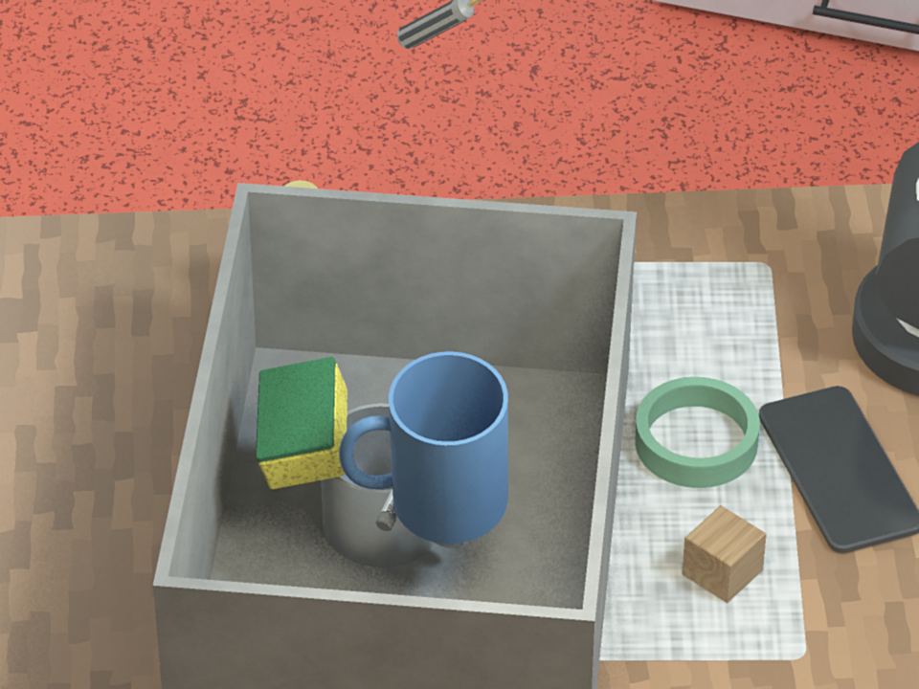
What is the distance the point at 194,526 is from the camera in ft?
8.77

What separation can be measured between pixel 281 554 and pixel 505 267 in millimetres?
278

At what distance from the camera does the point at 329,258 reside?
9.401 ft

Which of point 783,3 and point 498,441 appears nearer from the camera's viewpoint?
point 498,441

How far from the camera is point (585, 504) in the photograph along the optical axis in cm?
282.9

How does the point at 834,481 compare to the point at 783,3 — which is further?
the point at 783,3

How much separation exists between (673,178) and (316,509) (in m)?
1.42

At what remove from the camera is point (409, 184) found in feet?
13.63

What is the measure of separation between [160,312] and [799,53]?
150.6cm

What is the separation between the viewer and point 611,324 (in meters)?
2.88

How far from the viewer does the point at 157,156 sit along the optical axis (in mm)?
4186

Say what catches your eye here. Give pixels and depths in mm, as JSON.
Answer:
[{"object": "phone", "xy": [840, 469], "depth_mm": 2848}, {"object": "mug", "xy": [442, 447], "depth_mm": 2595}]

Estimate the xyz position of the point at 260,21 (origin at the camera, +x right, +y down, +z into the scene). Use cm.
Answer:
(-22.9, -37.3, 434.7)

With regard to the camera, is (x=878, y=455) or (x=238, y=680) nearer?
(x=238, y=680)

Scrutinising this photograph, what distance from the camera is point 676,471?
2837 millimetres

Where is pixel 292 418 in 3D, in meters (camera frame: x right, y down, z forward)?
(-0.121, 0.054, 2.732)

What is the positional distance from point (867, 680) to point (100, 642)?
55.6 cm

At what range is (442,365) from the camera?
8.699 ft
